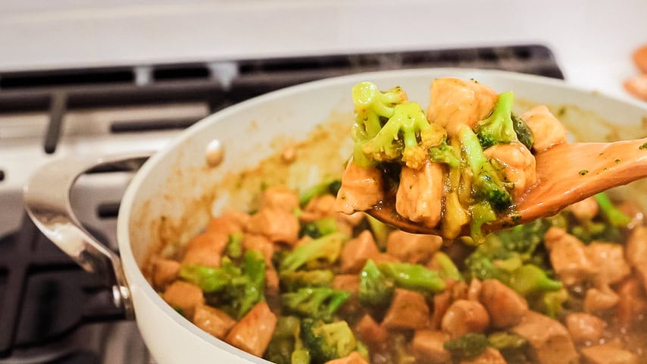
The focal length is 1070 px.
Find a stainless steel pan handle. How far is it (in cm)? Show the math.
Position in the image: (65, 222)
Edges: (54, 160), (127, 315)
Size in the image = sqrt((127 - 54)^2 + (315 - 160)^2) = 171 px
Real size ≈ 6.5 cm
Distance = focal length * real size / size in the image = 1070 * 6.5 / 171 = 40.7 cm
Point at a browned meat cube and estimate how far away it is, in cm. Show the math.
Position in the image: (459, 103)
Edges: (426, 108), (498, 98)
Size in the image = sqrt((498 - 426)^2 + (108 - 98)^2) = 73 px
Real size ≈ 2.7 cm
Distance = focal length * real size / size in the image = 1070 * 2.7 / 73 = 39.6 cm
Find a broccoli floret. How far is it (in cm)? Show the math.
Position in the image: (404, 137)
Edges: (363, 154), (438, 125)
Size in the image = sqrt((438 - 363)^2 + (154 - 125)^2) = 80 px
Real size ≈ 3.0 cm
Distance = focal length * real size / size in the image = 1070 * 3.0 / 80 = 40.1 cm
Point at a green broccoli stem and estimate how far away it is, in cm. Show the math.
Position in the image: (314, 302)
Edges: (281, 303), (349, 297)
Size in the image = sqrt((349 - 281)^2 + (303 - 297)^2) = 68 px
Real size ≈ 3.1 cm
Distance = focal length * real size / size in the image = 1070 * 3.1 / 68 = 48.8 cm
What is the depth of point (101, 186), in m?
0.57
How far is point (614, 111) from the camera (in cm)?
51.9
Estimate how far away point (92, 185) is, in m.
0.57
